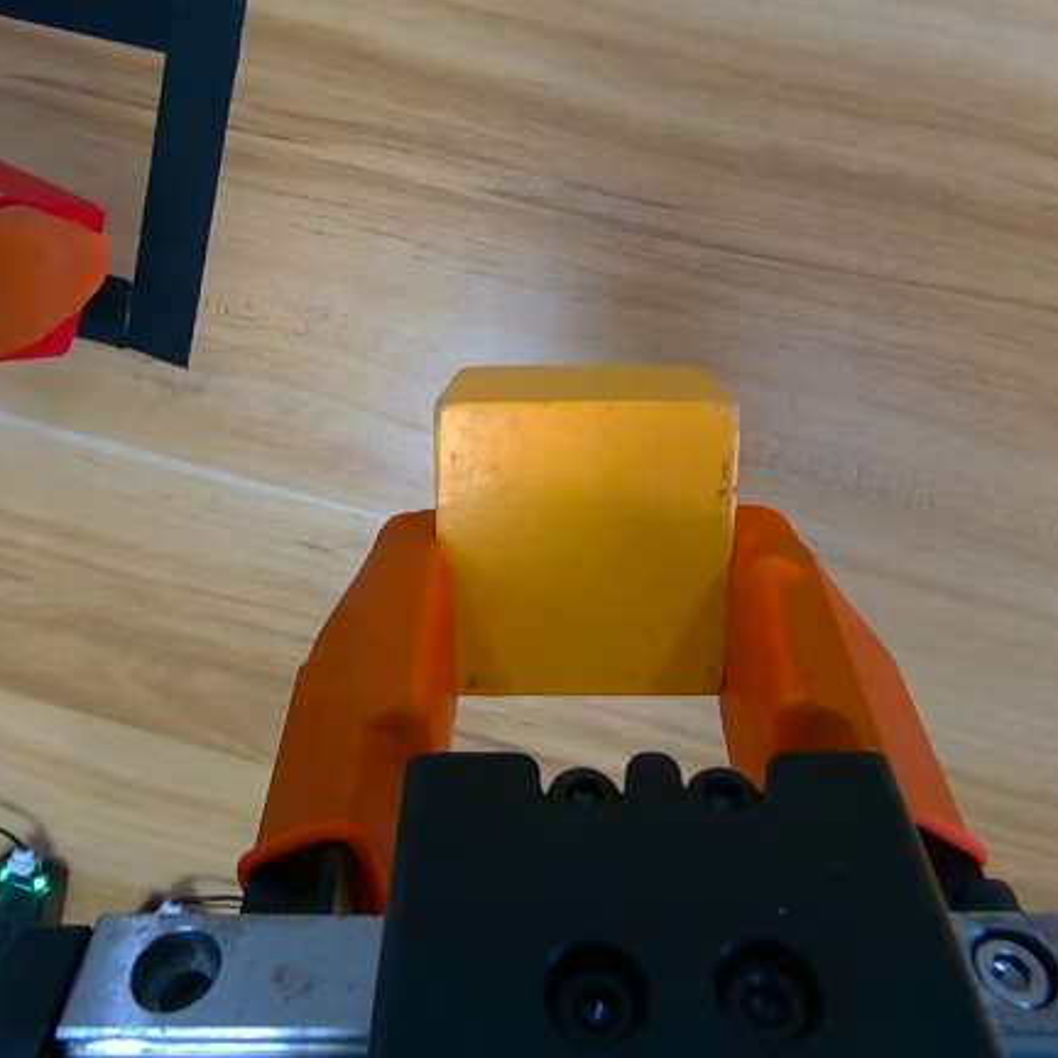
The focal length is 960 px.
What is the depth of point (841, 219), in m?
0.25
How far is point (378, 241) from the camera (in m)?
0.26
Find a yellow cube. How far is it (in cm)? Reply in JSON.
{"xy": [584, 481], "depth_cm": 13.0}
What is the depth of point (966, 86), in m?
0.24
